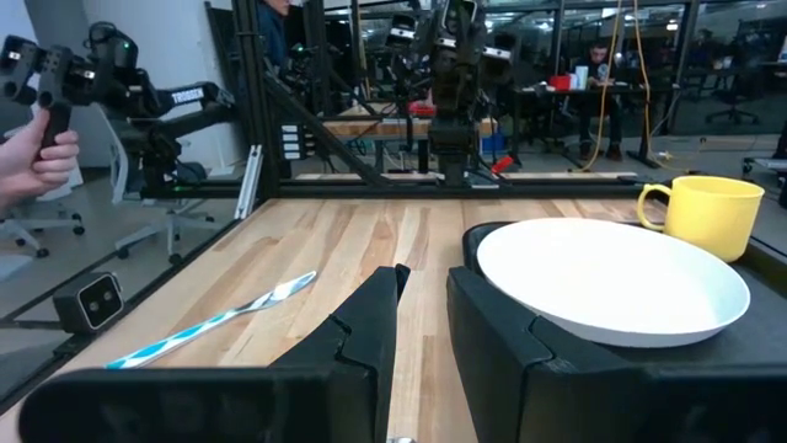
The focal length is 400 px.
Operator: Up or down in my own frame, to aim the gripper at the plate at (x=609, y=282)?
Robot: down
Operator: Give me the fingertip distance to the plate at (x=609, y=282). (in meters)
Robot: 0.409
